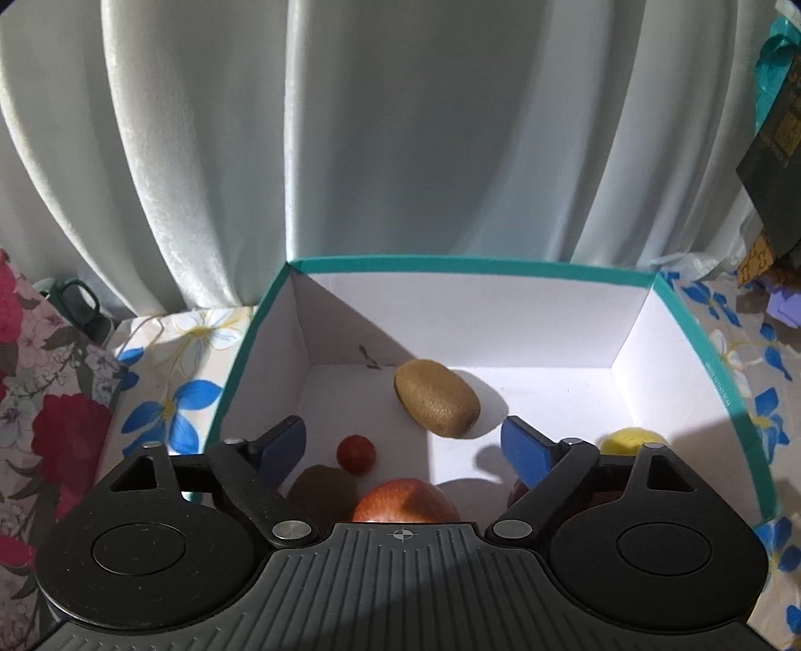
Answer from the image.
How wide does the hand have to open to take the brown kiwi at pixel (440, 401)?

4.3 centimetres

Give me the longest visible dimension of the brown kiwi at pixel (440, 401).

6.8 centimetres

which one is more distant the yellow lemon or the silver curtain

the silver curtain

